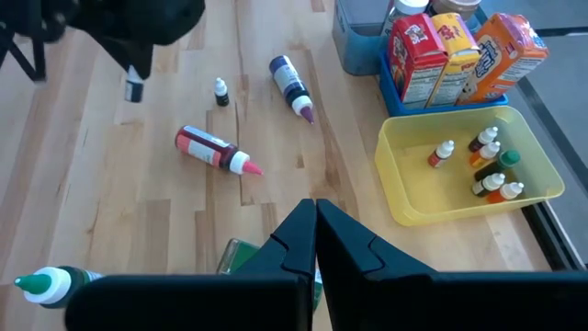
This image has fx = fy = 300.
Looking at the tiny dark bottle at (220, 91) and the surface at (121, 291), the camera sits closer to the surface at (121, 291).
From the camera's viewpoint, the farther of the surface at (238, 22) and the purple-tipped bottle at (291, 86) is the surface at (238, 22).
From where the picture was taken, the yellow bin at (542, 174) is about 34.3 centimeters away.
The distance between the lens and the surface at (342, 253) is 7.1 centimeters.
